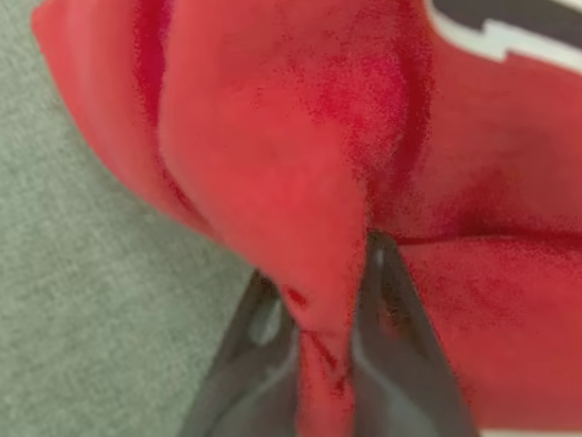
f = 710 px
Prompt: What is the range offset of the surface at [172, 303] behind the surface at [252, 101] in centimetres? Tell me briefly.
Response: 4.2 cm more distance.

Prompt: Along the viewing direction, how far away is the surface at [153, 243] in centimetres? Tell me briefly.
Response: I'd estimate 13.1 cm.

Prompt: Where along the depth axis is the surface at [355, 155], counting from the camera in centimetres? Tell me briefly.
Response: Approximately 8.8 cm.

